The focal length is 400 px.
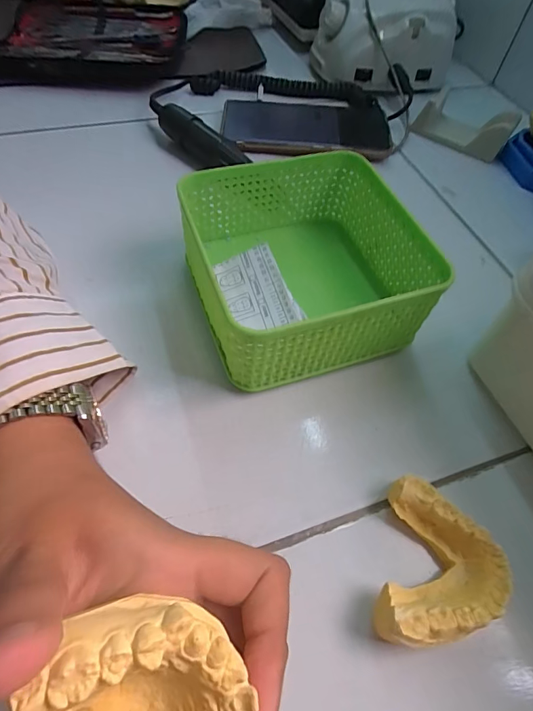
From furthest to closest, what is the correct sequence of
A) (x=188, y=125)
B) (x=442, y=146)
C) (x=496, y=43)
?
(x=496, y=43) > (x=442, y=146) > (x=188, y=125)

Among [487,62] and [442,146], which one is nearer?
[442,146]

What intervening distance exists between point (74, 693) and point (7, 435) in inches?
3.78

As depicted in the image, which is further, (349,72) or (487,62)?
(487,62)

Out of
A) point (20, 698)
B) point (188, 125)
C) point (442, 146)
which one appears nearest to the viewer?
point (20, 698)

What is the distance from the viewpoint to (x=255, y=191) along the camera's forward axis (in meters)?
0.27

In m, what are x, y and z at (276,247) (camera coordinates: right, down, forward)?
(0.008, -0.085, 0.319)

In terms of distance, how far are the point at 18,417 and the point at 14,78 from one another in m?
0.42

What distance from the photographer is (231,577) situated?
0.13 meters

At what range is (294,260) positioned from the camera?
328 millimetres

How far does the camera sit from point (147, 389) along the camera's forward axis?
0.784 ft

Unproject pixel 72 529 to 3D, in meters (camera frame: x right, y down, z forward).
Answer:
(-0.061, 0.055, 0.126)

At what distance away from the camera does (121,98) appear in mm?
413

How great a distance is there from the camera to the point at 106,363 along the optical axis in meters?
0.21

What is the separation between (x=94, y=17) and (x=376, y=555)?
0.62m

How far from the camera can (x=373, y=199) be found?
0.886 feet

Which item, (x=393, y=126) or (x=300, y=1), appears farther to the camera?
(x=300, y=1)

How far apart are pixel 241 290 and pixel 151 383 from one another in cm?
8.2

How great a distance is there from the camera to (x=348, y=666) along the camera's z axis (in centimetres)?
17.6

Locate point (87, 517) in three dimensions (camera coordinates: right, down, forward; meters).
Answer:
(-0.058, 0.052, 0.130)

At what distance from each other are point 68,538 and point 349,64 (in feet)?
1.62

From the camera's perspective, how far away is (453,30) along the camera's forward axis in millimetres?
426

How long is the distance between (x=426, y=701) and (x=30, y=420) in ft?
0.67
